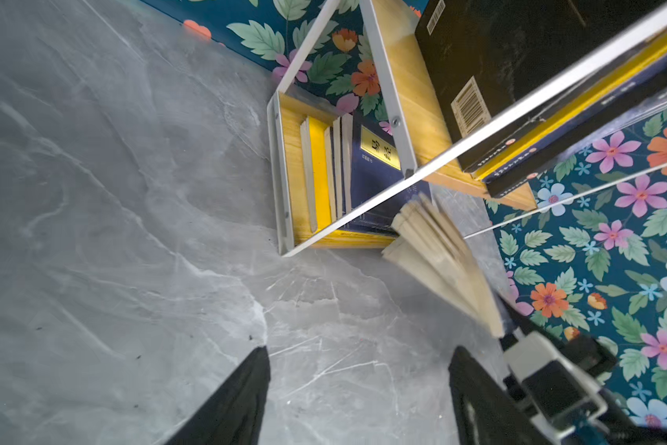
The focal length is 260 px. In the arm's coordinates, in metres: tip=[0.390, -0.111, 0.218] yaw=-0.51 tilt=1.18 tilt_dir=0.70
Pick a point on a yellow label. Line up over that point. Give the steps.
Yellow label: at (375, 146)
Going straight down, the gripper lands at: (200, 384)
Gap right in the image ~ 0.113 m
Gap up in the image ~ 0.257 m
Image right, in the arm's axes = (cos(yaw), sin(yaw)) = (cos(-0.51), sin(-0.51)) = (0.873, -0.488)
Image up, in the arm's axes = (-sin(yaw), cos(yaw)) = (0.488, 0.873)
Move = gap right * image right + gap up * image up = 0.113 * (0.873, -0.488) + 0.257 * (0.488, 0.873) = (0.224, 0.169) m
New position = tip + move = (0.390, -0.111) + (0.224, 0.169) = (0.614, 0.058) m
Distance to move = sqrt(0.224**2 + 0.169**2) = 0.281 m
Already lined up (within 0.02 m)? 0.281 >= 0.02, so no
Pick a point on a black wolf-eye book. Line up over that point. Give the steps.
Black wolf-eye book: at (504, 29)
Going straight down, the gripper lands at: (200, 384)
Gap right in the image ~ 0.056 m
Gap up in the image ~ 0.178 m
Image right, in the arm's axes = (cos(yaw), sin(yaw)) = (cos(-0.51), sin(-0.51)) = (0.873, -0.488)
Image up, in the arm's axes = (-sin(yaw), cos(yaw)) = (0.488, 0.873)
Move = gap right * image right + gap up * image up = 0.056 * (0.873, -0.488) + 0.178 * (0.488, 0.873) = (0.136, 0.128) m
New position = tip + move = (0.390, -0.111) + (0.136, 0.128) = (0.526, 0.017) m
Distance to move = sqrt(0.136**2 + 0.128**2) = 0.187 m
Already lined up (within 0.02 m)? 0.187 >= 0.02, so no
